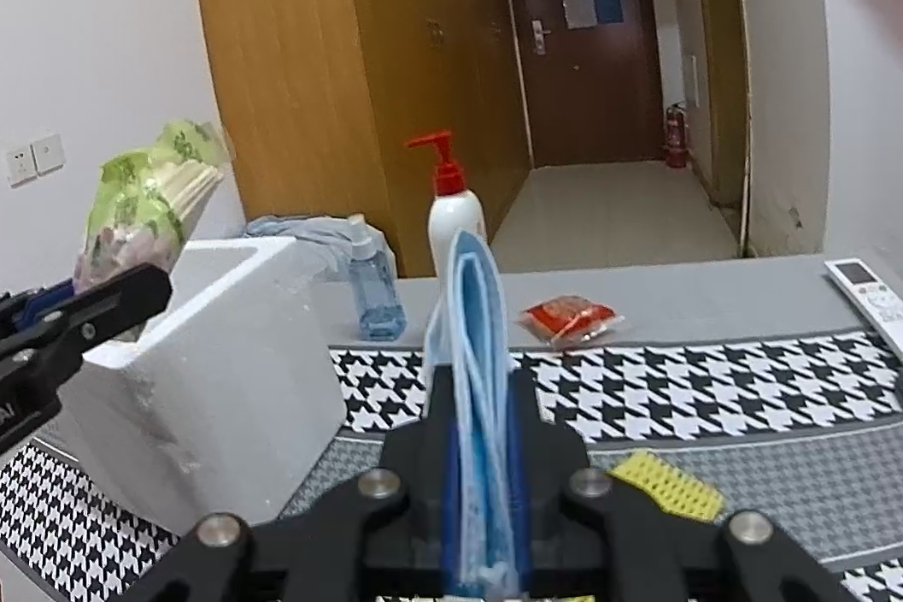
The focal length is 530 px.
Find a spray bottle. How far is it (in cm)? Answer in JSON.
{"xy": [374, 288], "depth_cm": 51.3}
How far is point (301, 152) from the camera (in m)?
1.597
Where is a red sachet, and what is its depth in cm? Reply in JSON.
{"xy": [571, 319], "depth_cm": 46.2}
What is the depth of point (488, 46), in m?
2.945
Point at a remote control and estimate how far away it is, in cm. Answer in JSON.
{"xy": [883, 307], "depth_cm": 38.0}
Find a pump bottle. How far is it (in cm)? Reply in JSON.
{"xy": [453, 212], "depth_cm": 43.6}
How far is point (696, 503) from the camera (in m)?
0.261
